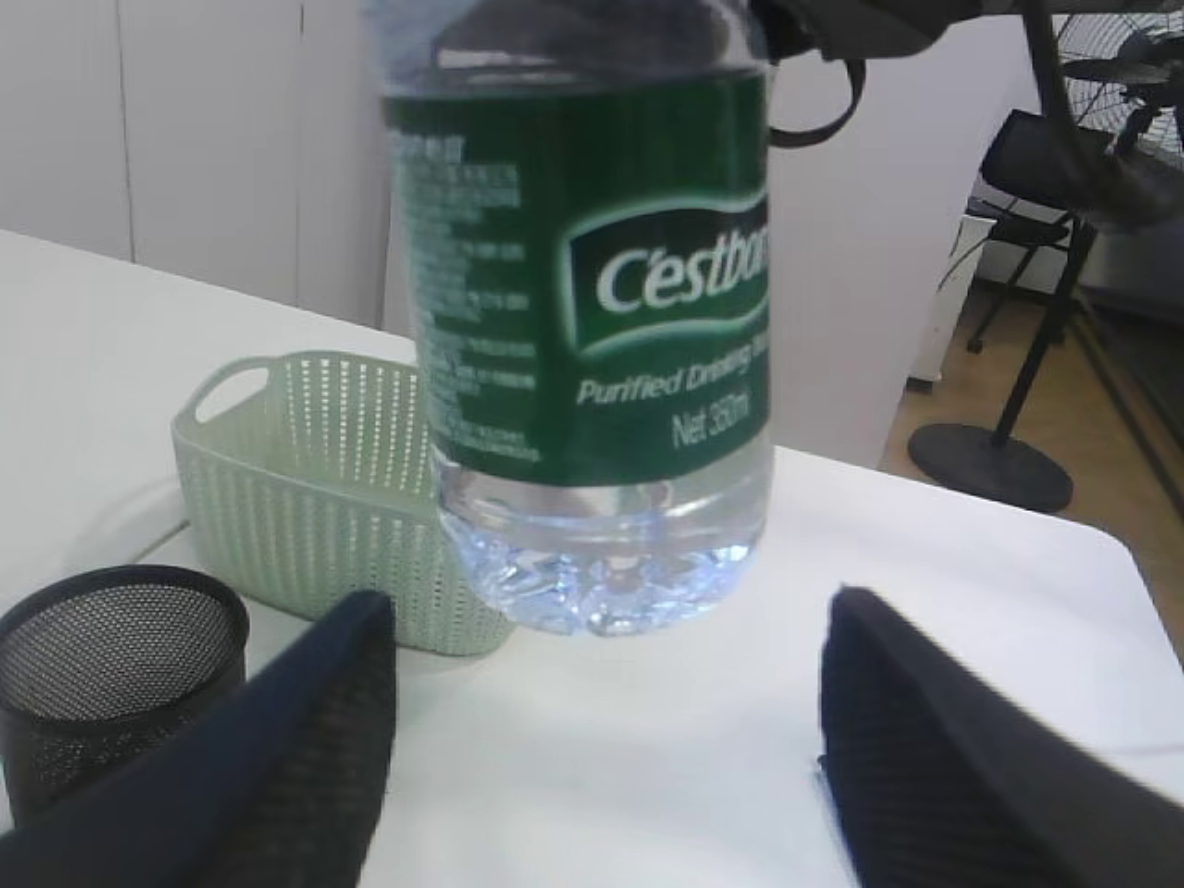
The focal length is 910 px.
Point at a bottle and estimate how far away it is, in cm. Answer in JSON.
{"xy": [583, 315], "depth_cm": 12.0}
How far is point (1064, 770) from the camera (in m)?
0.08
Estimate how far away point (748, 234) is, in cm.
12.8
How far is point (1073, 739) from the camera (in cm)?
50.0
